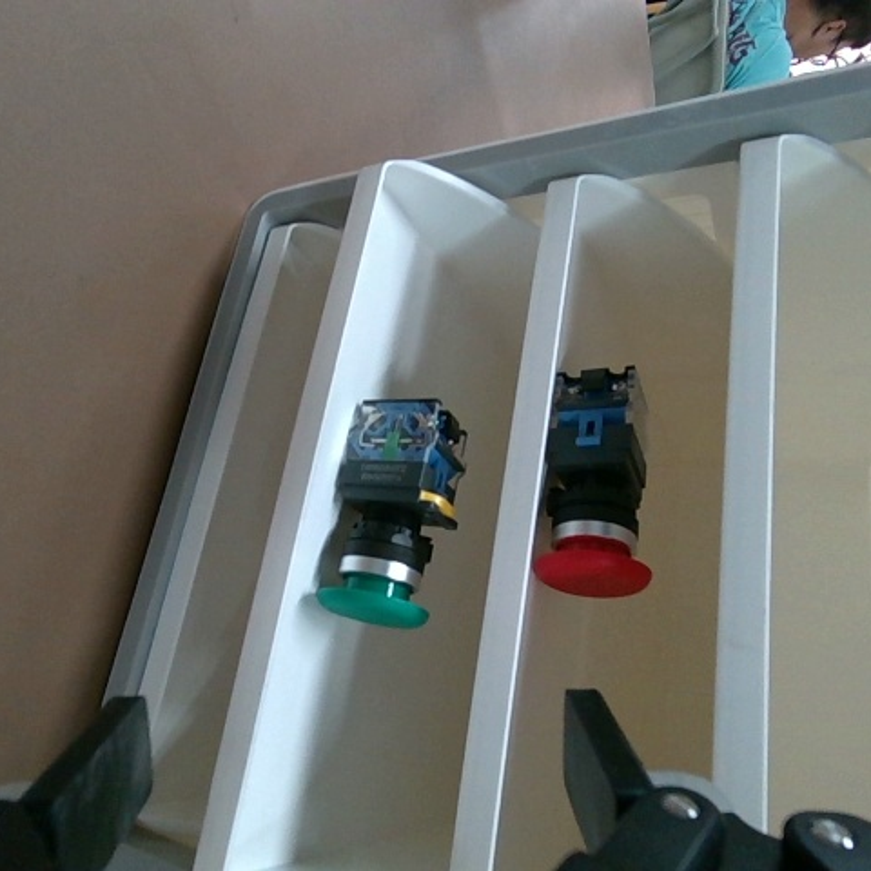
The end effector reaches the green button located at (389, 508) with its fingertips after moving 0.2 inches to the right, 1.3 inches up and 3.3 inches forward.
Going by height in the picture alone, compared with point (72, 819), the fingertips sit higher.
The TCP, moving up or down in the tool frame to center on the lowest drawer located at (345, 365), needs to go 3.2 inches up.
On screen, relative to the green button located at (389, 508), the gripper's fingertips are lower.
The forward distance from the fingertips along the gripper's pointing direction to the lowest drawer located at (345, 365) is 3.7 inches.
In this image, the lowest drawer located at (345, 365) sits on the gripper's left.
